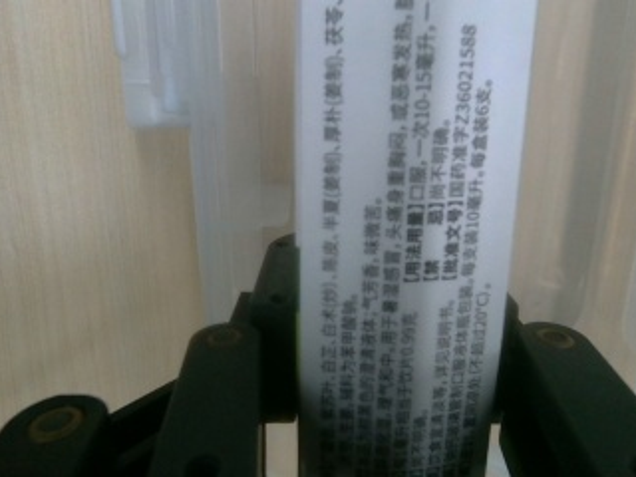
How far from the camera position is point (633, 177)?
0.738ft

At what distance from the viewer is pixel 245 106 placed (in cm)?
20.7

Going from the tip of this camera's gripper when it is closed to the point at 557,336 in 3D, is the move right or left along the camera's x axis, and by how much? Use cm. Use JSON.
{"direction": "right", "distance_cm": 3.0}

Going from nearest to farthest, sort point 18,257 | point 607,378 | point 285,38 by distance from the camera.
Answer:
point 607,378, point 285,38, point 18,257

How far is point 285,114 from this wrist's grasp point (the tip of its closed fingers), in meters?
0.12

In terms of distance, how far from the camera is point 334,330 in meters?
0.07

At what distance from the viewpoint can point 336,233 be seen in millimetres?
63

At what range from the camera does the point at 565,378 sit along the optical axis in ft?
0.20

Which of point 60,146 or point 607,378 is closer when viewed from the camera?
point 607,378

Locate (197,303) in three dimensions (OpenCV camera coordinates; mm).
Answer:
(-64, 35, 232)

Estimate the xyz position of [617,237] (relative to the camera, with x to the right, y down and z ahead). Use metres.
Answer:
(0.164, -0.001, 0.233)

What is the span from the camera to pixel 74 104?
0.666 feet

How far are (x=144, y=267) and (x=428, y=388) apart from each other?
19.1 centimetres

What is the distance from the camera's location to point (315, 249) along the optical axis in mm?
64

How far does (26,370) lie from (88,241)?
85 millimetres

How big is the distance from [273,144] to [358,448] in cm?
16.5

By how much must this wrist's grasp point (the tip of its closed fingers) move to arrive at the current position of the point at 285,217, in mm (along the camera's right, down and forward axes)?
(-27, -17, 108)

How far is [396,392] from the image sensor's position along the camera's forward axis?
0.07 metres

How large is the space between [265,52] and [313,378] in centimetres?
17.2

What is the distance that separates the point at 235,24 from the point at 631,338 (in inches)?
10.94

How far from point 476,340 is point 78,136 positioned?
208 millimetres

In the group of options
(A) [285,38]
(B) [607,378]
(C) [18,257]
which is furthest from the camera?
(C) [18,257]

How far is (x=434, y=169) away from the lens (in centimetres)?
6.0

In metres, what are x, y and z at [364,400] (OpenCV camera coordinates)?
(0.007, 0.026, 0.068)

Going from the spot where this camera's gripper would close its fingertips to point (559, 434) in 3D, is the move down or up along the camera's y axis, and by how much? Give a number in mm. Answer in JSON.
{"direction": "down", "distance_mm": 19}

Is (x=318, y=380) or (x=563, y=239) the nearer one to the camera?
(x=318, y=380)

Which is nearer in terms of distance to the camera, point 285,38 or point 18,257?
point 285,38
